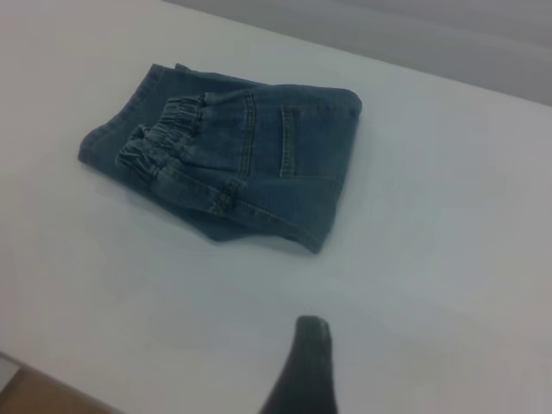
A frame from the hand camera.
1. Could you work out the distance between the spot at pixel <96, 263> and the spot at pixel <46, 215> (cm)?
8.5 cm
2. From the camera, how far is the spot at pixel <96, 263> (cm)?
50.6 cm
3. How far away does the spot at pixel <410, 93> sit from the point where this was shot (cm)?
69.4 cm
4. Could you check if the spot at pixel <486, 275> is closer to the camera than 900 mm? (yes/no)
Yes
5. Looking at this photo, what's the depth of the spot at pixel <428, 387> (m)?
0.437 m
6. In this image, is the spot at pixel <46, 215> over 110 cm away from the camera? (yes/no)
No
